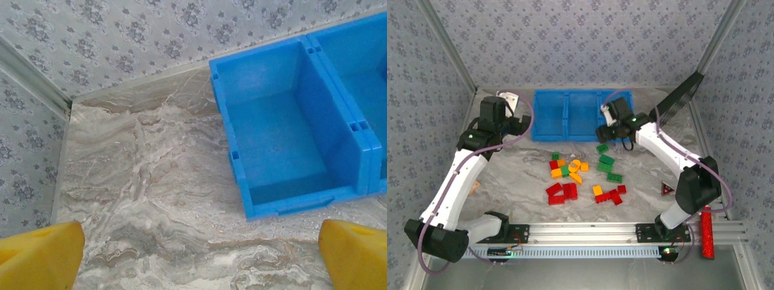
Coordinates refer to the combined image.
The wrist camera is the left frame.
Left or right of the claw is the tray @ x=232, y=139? Right
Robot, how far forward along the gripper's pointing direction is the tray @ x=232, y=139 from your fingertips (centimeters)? Approx. 20.9 cm
